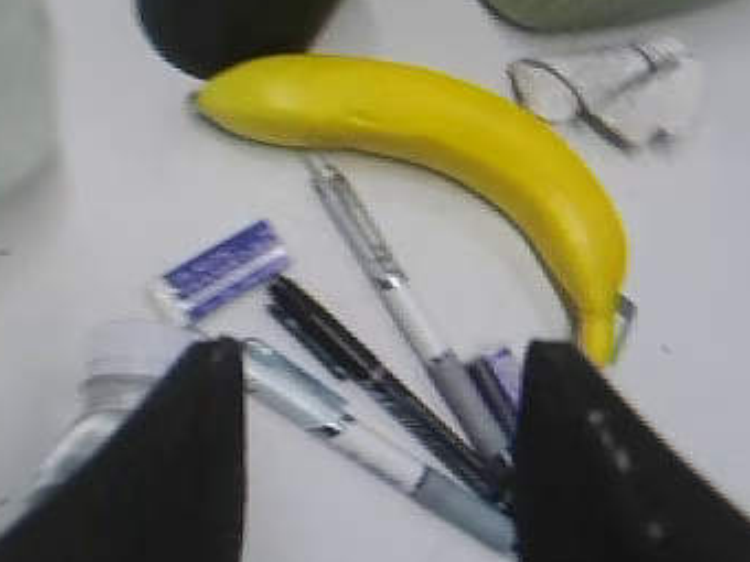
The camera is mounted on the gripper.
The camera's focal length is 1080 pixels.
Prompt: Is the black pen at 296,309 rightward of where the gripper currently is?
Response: No.

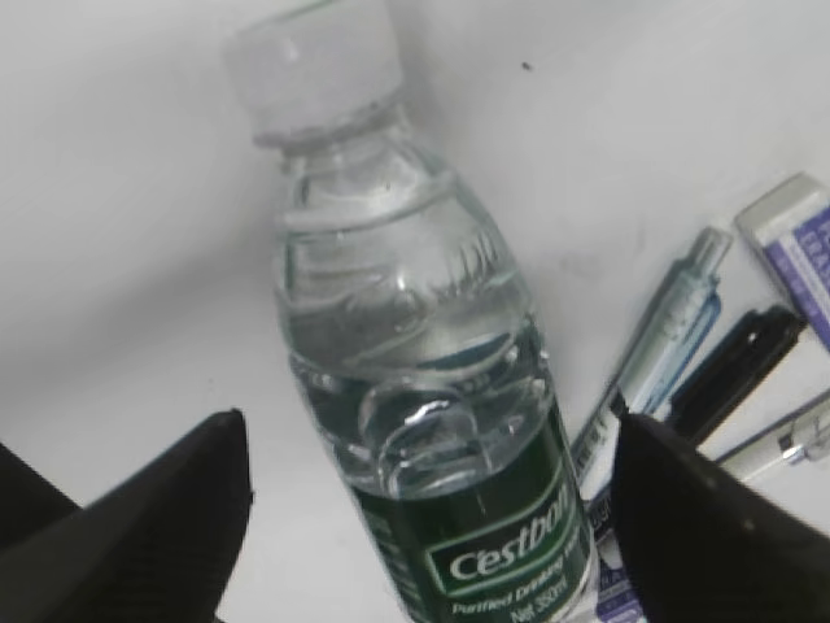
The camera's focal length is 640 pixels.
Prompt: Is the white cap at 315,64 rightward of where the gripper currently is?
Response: No.

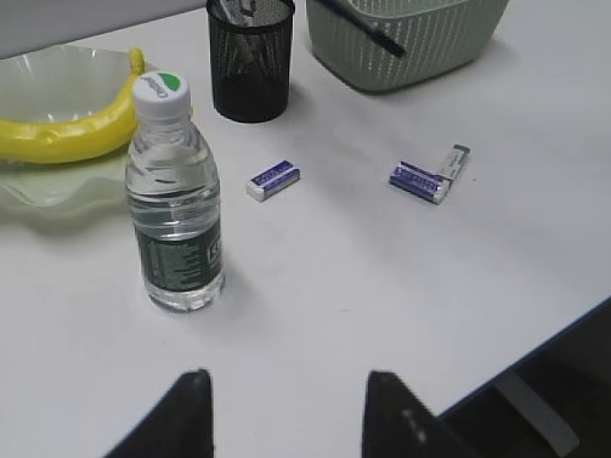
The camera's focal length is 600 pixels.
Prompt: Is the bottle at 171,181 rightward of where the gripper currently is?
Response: No.

